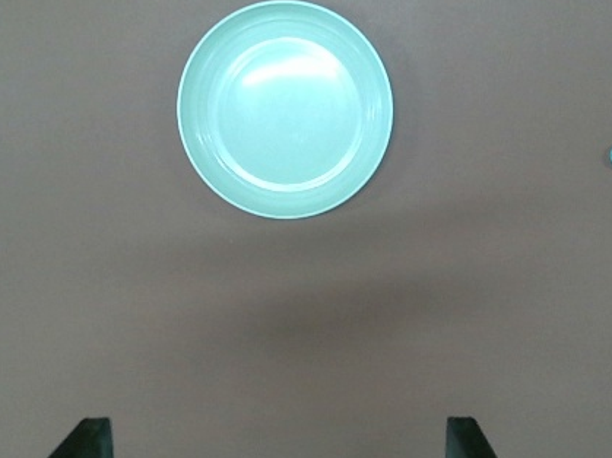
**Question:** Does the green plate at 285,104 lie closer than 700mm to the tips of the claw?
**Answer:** Yes

